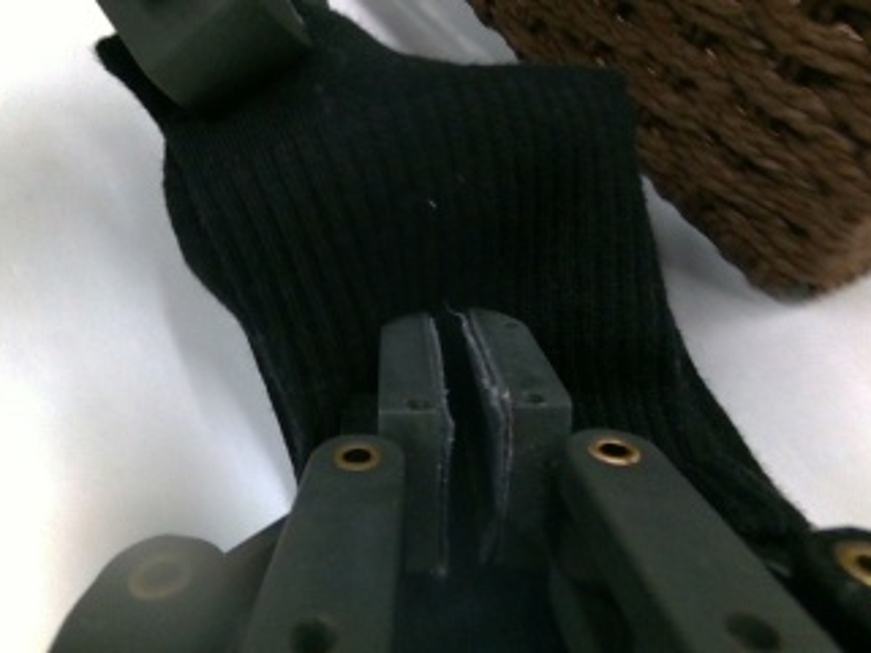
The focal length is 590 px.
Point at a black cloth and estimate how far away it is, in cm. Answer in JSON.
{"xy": [412, 183], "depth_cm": 8.5}
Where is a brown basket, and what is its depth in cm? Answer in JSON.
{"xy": [804, 96], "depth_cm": 10.9}
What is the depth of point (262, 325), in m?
0.087
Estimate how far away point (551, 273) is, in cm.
9.0
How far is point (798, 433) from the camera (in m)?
0.118
